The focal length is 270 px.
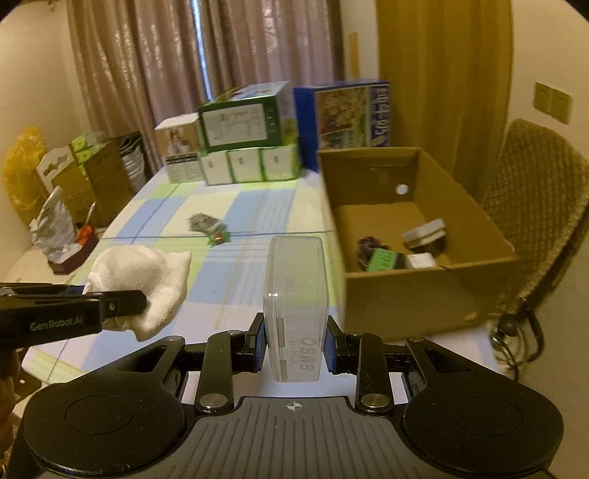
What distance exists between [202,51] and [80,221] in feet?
3.88

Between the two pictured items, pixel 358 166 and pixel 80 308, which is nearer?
pixel 80 308

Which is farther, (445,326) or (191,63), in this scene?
(191,63)

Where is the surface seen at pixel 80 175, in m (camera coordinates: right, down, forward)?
(-1.047, -0.390, 1.022)

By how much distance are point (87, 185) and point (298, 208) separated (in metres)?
1.15

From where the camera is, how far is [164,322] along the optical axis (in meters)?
0.20

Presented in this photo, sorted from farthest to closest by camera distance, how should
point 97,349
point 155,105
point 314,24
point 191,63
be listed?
point 155,105
point 191,63
point 314,24
point 97,349

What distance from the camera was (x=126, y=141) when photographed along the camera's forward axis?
1.44 m

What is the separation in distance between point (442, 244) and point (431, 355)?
43.6 cm

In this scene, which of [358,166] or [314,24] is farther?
[314,24]

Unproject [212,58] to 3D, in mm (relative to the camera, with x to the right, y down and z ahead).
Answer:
(-472, -1148, 1268)

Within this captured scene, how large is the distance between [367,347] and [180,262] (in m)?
0.18

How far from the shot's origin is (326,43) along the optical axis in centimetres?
121.8

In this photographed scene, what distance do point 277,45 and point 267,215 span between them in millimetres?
1260

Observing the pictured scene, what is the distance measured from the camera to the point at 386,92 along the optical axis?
26.11 inches

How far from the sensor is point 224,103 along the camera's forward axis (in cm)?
57.3

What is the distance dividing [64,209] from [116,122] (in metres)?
0.97

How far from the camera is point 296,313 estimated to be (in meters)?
0.11

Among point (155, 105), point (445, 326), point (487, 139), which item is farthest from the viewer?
point (155, 105)

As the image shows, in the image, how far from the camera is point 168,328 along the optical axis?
0.39 metres

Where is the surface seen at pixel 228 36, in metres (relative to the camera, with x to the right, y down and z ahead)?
(-0.379, -1.267, 1.199)

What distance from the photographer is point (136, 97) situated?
1380 millimetres

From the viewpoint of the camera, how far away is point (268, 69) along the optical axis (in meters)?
1.33
